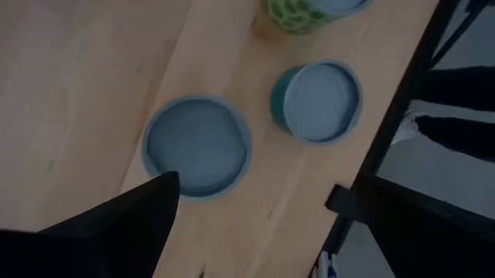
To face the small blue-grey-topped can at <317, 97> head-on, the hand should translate 42 millimeters right and 21 millimeters up.
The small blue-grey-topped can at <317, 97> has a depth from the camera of 194 millimeters.
